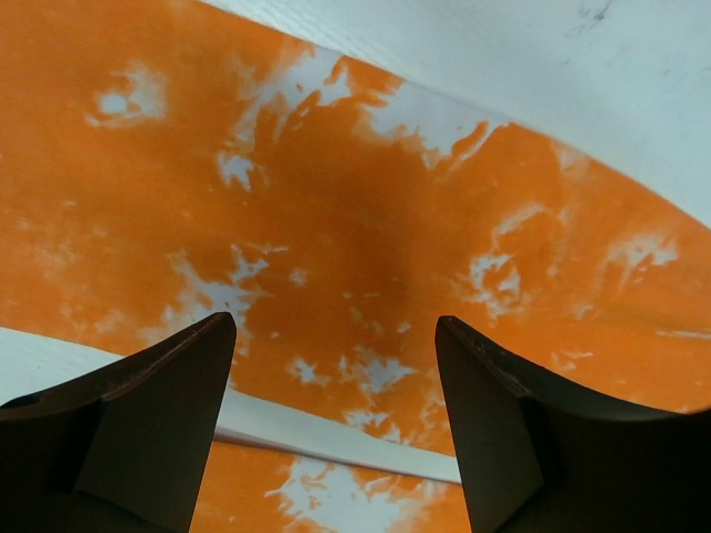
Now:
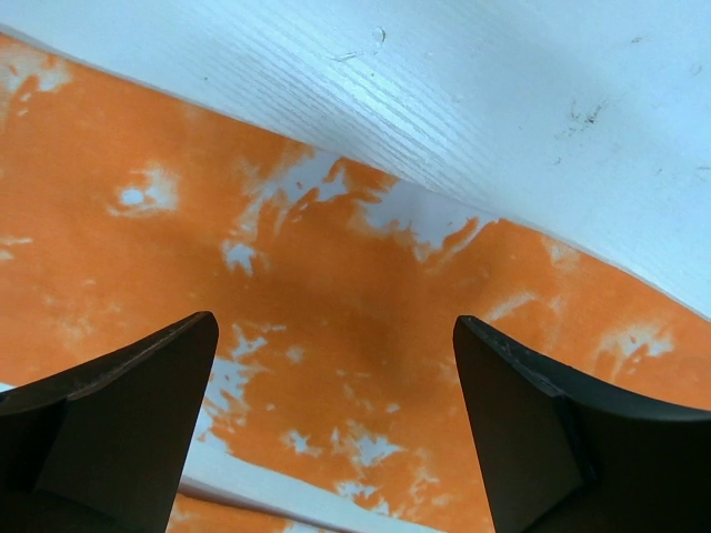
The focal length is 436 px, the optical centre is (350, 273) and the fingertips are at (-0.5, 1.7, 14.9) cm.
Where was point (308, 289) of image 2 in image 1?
[310, 204]
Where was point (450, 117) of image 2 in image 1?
[454, 13]
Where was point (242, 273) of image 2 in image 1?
[240, 188]
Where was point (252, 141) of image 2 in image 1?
[247, 37]
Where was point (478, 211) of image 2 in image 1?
[487, 114]
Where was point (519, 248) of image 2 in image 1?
[528, 154]
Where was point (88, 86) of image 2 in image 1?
out of view
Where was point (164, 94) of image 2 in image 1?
out of view
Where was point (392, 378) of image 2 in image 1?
[403, 295]
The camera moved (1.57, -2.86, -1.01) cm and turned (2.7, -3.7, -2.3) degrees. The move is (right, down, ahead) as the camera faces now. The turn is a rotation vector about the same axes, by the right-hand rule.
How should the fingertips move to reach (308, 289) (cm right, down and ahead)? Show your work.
Same point in image 1: (310, 204)
Lens distortion: small
Corrected for the turn = (310, 204) rotated by (-2.7, 3.7, 2.3) degrees = (341, 224)
Shift in y = 224 - 289 = -65 px
Pixels from centre = 224 - 273 = -49 px
Depth = (focal length * move down - pixels from centre * move ahead) / shift = (436 * (-2.86) - (-49) * (-1.01)) / (-65) = (-1246.96 - 49.49) / (-65) = -1296.45 / (-65) = 19.9 cm
Right of the camera = (x - centre x) * depth / focal length = (308 - 350) * 19.9 / 436 = -1.9 cm
Down from the camera = (y - centre y) * depth / focal length = (289 - 273) * 19.9 / 436 = 0.7 cm
From the fingertips = (right, down, depth) - fingertips = (-1.9, 0.7, 19.9) - (-0.5, 1.7, 14.9) = (-1.4, -1.0, 5.0) cm
Would closing now pinch that exact spot? no
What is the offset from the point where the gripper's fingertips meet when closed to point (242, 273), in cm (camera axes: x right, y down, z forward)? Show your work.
Same point in image 1: (240, 188)
Lens distortion: small
Corrected for the turn = (240, 188) rotated by (-2.7, 3.7, 2.3) degrees = (273, 206)
Shift in y = 206 - 273 = -67 px
Pixels from centre = 206 - 273 = -67 px
Depth = (focal length * move down - pixels from centre * move ahead) / shift = (436 * (-2.86) - (-67) * (-1.01)) / (-67) = (-1246.96 - 67.67) / (-67) = -1314.63 / (-67) = 19.6 cm
Right of the camera = (x - centre x) * depth / focal length = (242 - 350) * 19.6 / 436 = -4.9 cm
Down from the camera = (y - centre y) * depth / focal length = (273 - 273) * 19.6 / 436 = 0.0 cm
From the fingertips = (right, down, depth) - fingertips = (-4.9, 0.0, 19.6) - (-0.5, 1.7, 14.9) = (-4.4, -1.7, 4.7) cm
Would closing now pinch that exact spot? no
